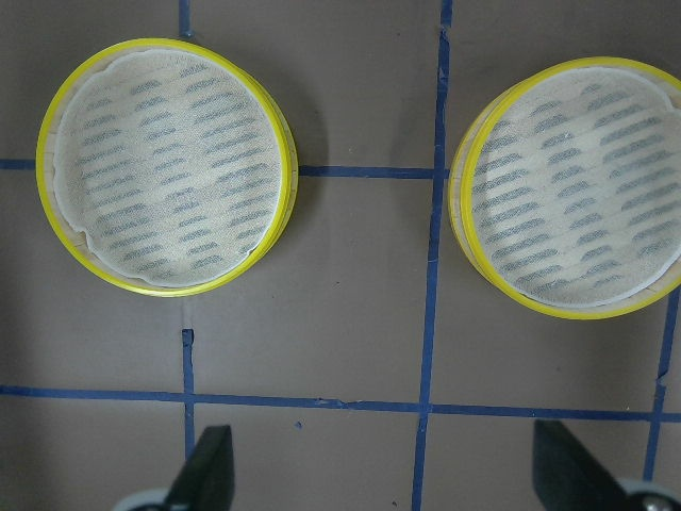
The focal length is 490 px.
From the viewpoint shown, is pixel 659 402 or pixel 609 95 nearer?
pixel 609 95

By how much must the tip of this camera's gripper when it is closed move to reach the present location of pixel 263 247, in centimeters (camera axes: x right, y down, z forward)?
(-8.0, -6.5, 26.9)

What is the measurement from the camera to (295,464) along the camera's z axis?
522 millimetres

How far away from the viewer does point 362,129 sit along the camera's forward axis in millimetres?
466

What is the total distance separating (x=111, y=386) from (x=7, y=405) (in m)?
0.117

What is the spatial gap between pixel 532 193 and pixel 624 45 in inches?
6.29

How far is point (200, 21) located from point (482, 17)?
0.258m

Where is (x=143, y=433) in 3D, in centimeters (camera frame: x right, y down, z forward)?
(-21.1, 18.9, 52.4)

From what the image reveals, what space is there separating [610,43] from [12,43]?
0.556 meters

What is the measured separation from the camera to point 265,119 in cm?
43.7

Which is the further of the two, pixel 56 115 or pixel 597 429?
pixel 597 429

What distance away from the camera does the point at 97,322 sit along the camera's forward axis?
506 mm

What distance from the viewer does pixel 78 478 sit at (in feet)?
1.754

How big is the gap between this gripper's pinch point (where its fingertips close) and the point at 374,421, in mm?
369

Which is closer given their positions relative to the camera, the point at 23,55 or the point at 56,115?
the point at 56,115

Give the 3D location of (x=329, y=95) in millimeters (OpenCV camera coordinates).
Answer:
(-13, -150, 462)

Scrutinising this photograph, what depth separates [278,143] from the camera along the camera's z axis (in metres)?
0.408

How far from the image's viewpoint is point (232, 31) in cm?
45.6

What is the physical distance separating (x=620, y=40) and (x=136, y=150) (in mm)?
450

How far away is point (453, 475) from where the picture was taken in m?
0.517

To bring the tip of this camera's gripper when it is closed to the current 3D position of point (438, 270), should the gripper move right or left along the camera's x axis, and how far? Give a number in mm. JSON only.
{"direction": "right", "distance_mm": 83}

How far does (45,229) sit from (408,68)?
15.25 inches

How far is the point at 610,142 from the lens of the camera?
17.19 inches

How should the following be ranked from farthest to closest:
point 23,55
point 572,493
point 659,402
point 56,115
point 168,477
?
point 168,477, point 659,402, point 23,55, point 56,115, point 572,493

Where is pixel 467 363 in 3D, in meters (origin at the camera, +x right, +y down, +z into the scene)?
(0.126, 0.109, 0.498)

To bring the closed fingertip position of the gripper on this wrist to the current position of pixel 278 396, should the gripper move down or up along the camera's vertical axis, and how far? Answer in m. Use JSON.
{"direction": "down", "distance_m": 0.088}

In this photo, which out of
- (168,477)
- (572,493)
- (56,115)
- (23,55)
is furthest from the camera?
(168,477)
